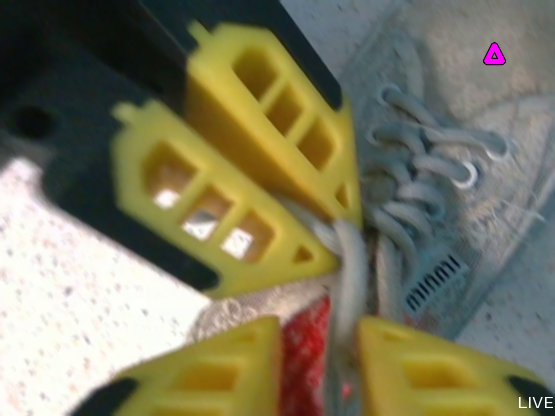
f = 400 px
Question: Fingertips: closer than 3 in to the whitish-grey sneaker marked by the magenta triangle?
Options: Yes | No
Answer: No

